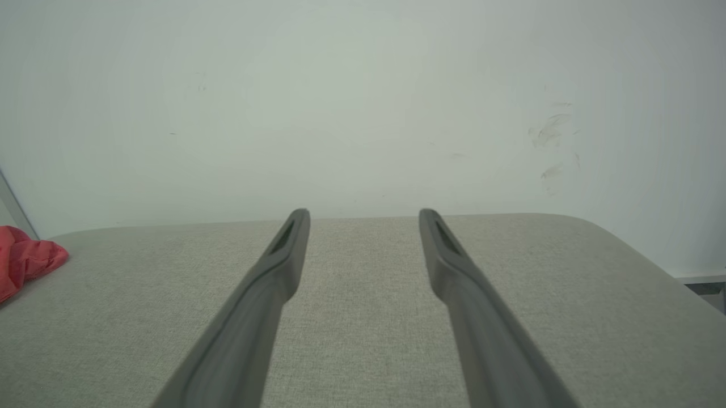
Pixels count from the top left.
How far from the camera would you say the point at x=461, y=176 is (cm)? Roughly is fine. 62 cm.
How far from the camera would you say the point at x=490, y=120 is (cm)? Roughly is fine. 57 cm.
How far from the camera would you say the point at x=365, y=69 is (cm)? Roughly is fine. 55 cm.
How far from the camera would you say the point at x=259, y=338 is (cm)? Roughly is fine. 7 cm.
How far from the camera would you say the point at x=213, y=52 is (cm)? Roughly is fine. 56 cm.
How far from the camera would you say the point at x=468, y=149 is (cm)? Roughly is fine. 59 cm.
